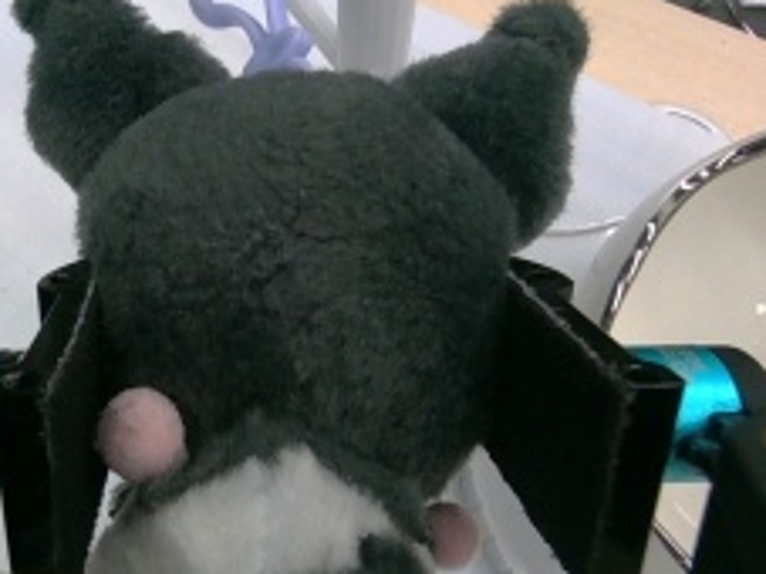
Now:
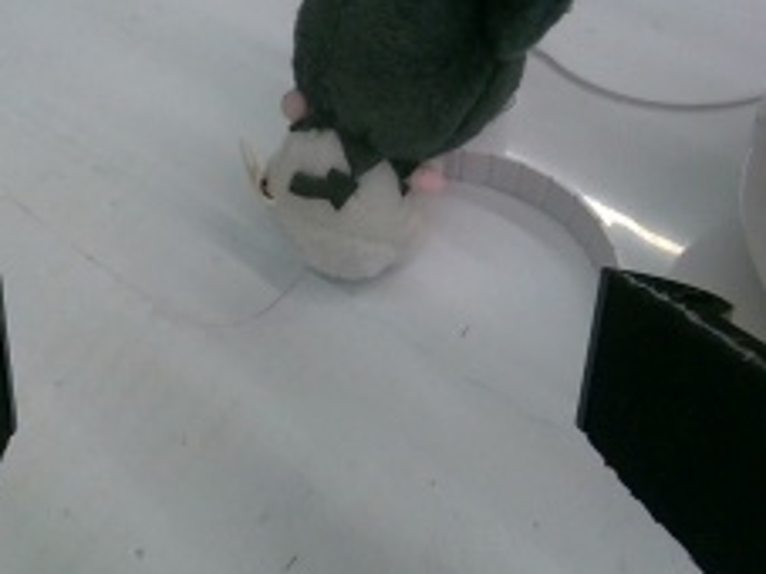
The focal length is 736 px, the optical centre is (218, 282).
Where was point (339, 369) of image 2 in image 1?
hidden
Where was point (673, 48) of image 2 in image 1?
hidden
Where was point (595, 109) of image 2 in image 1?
hidden
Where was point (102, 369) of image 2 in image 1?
out of view
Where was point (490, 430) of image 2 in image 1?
hidden
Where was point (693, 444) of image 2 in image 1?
on the gripper
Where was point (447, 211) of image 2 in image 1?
hidden
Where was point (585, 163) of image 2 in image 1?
hidden
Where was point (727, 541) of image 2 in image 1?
on the gripper
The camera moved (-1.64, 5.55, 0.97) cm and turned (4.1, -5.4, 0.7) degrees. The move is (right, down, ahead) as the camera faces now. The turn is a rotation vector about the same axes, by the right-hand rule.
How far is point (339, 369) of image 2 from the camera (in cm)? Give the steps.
Same point in image 1: hidden, so can't triangulate
Estimated depth ≈ 23.2 cm
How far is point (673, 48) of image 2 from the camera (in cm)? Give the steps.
Same point in image 1: hidden, so can't triangulate
Estimated depth ≈ 27.0 cm
